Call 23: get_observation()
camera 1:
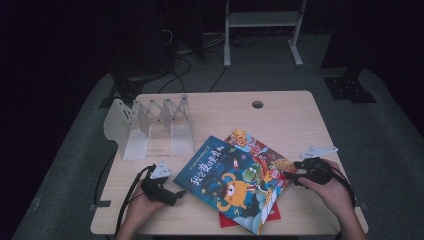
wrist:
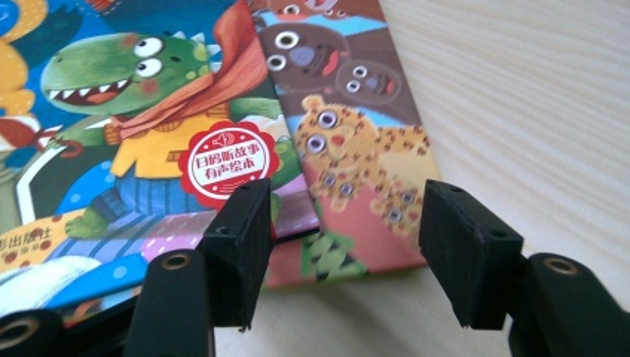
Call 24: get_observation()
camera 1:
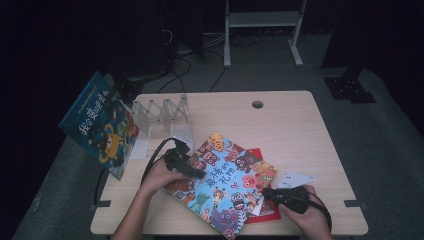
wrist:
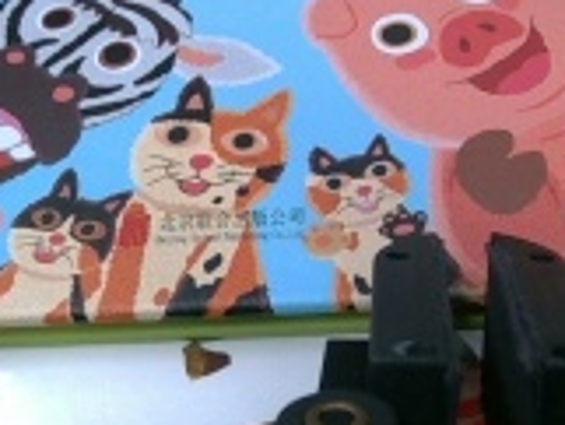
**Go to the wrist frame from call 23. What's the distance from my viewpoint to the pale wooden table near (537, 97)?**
roughly 17.8 cm

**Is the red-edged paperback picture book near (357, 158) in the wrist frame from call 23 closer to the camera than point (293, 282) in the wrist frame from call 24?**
no

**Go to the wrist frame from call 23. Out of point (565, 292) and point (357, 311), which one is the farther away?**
point (357, 311)

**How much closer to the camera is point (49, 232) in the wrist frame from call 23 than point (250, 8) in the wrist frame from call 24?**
3.0 cm

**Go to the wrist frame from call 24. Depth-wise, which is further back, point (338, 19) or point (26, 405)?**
point (338, 19)

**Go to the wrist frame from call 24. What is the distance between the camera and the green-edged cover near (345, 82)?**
roughly 11.3 cm

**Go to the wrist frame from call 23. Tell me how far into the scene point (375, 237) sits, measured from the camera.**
roughly 11.5 cm

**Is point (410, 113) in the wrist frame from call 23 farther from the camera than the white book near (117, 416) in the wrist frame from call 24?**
yes

